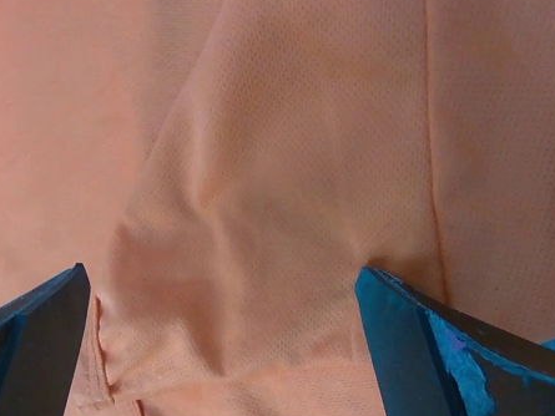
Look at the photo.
Is the spot at <159, 243> more remote from the camera than the spot at <495, 316>?
A. Yes
B. No
A. Yes

Is the spot at <311, 127> more remote from the camera than the spot at <399, 294>?
A. Yes
B. No
A. Yes

Is the spot at <447, 386> more remote from the camera than the spot at <150, 339>?
A. No
B. Yes
A. No

Please compute the straight-line distance between the spot at <84, 369> and the spot at <311, 127>.
A. 0.212 metres
B. 0.147 metres
C. 0.102 metres
B. 0.147 metres

depth of the spot at <84, 369>
A. 0.044 metres
B. 0.095 metres
C. 0.206 metres
C. 0.206 metres

Can you estimate how far the spot at <150, 339> is from the spot at <399, 294>?
A. 0.205 metres
B. 0.426 metres
C. 0.099 metres
D. 0.048 metres
C. 0.099 metres

What is the direct line distance between the spot at <159, 243> and the spot at <495, 316>?
A. 0.108 metres
B. 0.071 metres
A. 0.108 metres

